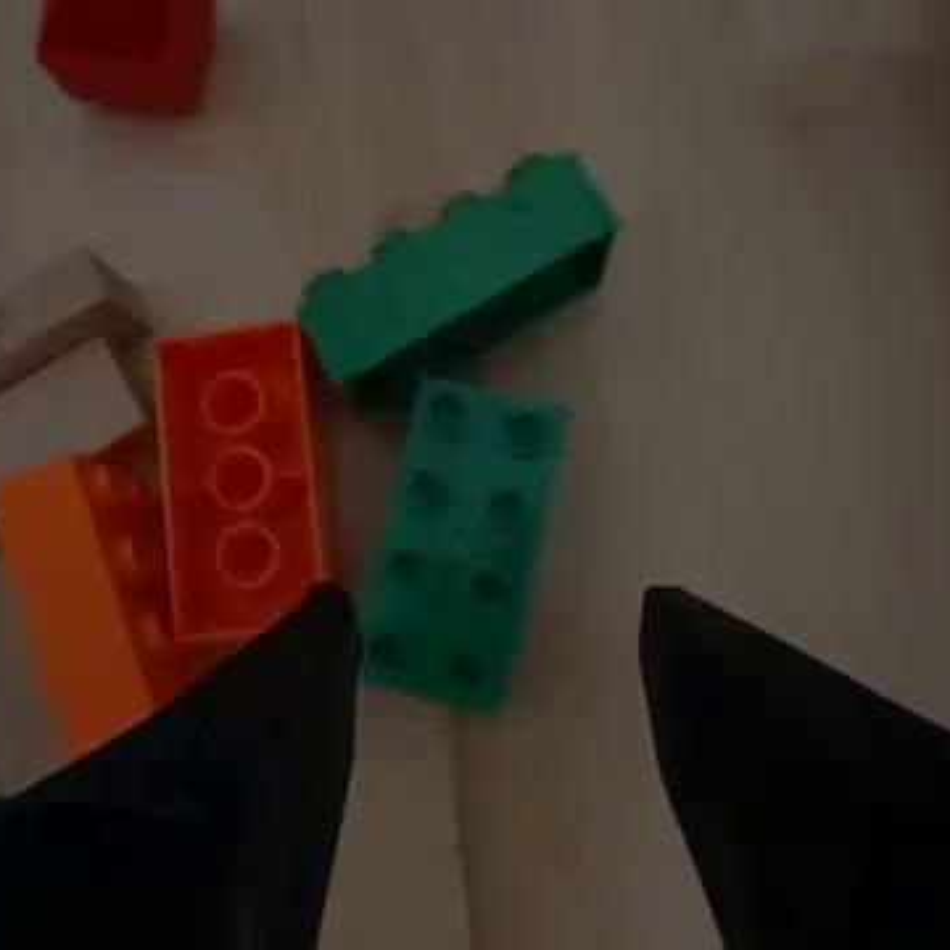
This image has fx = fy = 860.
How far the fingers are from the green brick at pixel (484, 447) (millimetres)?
Distance is 69mm.
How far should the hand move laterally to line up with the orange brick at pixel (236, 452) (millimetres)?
Approximately 51mm left.
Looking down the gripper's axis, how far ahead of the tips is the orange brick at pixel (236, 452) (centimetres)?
Estimated 7.1cm.
